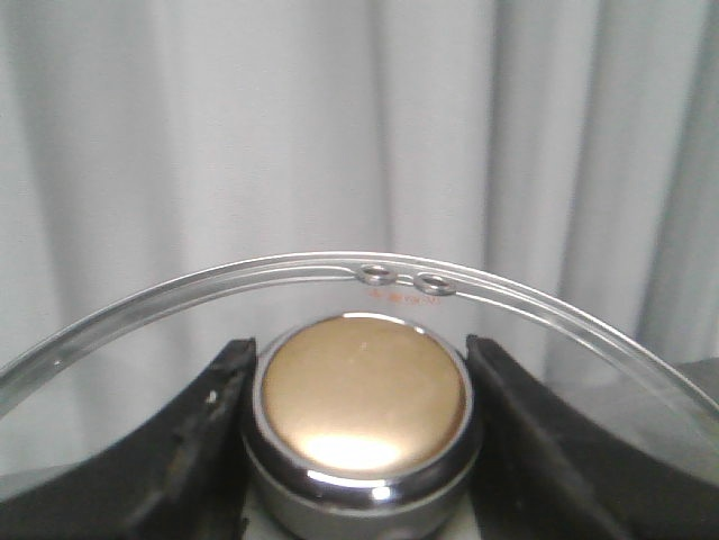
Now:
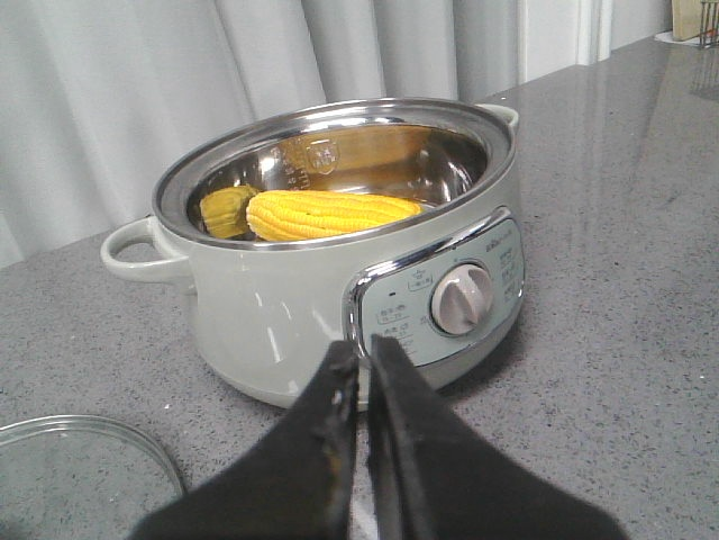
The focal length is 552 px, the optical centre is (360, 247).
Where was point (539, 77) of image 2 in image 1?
out of view
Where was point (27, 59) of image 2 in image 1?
[159, 243]
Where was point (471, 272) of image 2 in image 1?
out of view
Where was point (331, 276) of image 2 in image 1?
out of view
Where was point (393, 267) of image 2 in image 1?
out of view
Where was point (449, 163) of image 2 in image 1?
out of view
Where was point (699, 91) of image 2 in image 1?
out of view
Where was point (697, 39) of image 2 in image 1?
out of view
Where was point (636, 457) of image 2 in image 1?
out of view
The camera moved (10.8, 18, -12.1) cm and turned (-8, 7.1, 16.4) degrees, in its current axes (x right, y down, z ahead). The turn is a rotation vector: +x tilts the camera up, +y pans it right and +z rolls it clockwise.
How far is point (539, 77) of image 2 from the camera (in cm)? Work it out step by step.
Same point in image 1: out of view, so can't triangulate
Depth by eye ~ 92.8 cm
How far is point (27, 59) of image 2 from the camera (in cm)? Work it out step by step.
Same point in image 1: (159, 243)
Lens distortion: small
Corrected for the turn = (159, 243) rotated by (8, -7.1, -16.4) degrees = (74, 235)
Shift in y = 235 - 59 = 176 px
Pixels from centre = 235 - 247 = -12 px
Depth = (focal length * move down - pixels from centre * move ahead) / shift = (552 * 18 - (-12) * (-12.1)) / 176 = (9936 - 145.2) / 176 = 9790.8 / 176 = 55.6 cm
